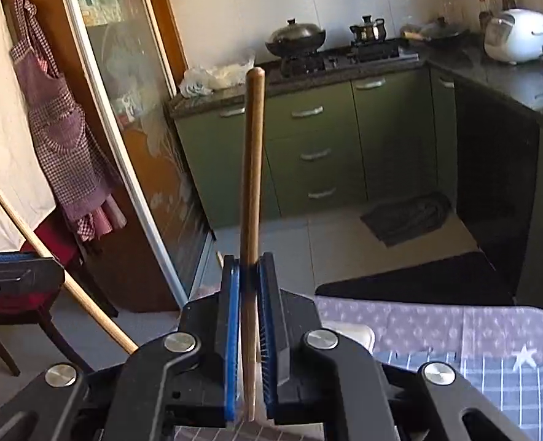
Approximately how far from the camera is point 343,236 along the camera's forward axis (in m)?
1.935

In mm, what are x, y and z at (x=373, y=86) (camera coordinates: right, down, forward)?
(487, -611, 1647)

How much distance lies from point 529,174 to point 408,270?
29.44 inches

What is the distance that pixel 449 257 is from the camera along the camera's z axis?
5.166ft

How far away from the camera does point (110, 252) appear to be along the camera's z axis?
5.049ft

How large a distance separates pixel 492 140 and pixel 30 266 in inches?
54.51

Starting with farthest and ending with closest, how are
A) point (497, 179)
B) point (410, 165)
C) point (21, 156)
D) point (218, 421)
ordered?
point (410, 165)
point (497, 179)
point (21, 156)
point (218, 421)

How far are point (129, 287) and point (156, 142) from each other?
0.683 metres

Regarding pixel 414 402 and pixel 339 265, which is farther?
pixel 339 265

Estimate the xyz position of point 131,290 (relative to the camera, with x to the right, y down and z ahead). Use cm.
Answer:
(-64.4, 33.6, 165.9)

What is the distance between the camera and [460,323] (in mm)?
482

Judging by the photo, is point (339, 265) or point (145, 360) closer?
point (145, 360)

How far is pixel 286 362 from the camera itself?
0.076 meters

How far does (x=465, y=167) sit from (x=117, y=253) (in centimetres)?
154.7

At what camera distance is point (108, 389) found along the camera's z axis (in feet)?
0.222

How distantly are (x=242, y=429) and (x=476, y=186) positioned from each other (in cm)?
137.8

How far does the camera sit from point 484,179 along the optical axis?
130.8cm

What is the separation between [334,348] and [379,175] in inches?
76.30

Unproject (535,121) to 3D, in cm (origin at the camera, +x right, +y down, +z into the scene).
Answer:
(74.4, -24.6, 84.0)

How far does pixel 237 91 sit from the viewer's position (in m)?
1.760

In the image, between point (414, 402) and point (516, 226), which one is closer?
point (414, 402)

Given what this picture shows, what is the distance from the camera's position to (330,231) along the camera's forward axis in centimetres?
199.5

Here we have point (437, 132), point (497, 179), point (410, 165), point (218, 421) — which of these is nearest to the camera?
point (218, 421)
